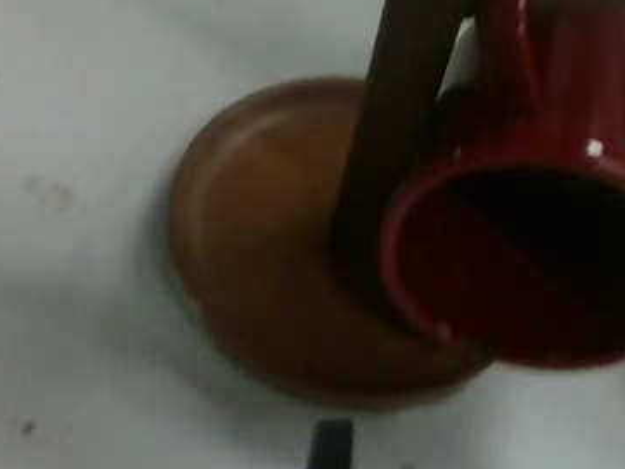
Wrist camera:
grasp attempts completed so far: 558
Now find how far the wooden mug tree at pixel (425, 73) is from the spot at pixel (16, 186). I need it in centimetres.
Close to 18.4 centimeters.
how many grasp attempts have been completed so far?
558 grasp attempts
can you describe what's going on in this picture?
a shiny red mug hangs on its side from a wooden stand with a round brown base. the stand sits on a pale surface with a few small marks on it. the photo is dim and a little blurry, and a small dark shape pokes in at the bottom edge.
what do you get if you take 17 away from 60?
43
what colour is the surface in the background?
white or pale grey
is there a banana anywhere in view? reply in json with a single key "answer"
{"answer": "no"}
